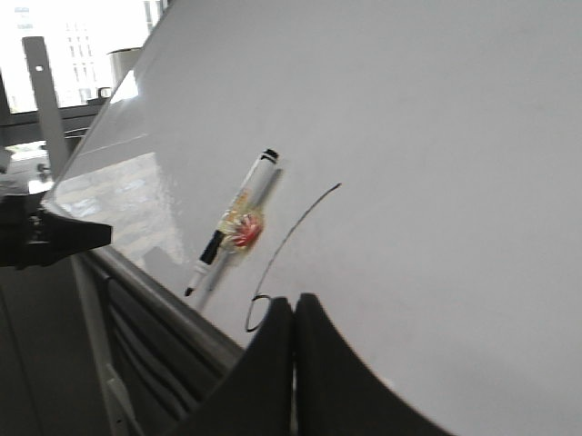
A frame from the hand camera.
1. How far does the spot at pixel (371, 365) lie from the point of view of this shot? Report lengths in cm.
Approximately 25.9 cm.
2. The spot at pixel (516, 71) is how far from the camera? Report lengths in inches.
Approximately 10.9 in.
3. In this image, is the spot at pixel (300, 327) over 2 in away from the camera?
Yes.
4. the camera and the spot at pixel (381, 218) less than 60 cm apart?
Yes.
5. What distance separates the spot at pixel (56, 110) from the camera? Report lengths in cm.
Approximately 79.4 cm.
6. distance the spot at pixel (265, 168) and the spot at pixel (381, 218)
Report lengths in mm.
Approximately 119 mm.
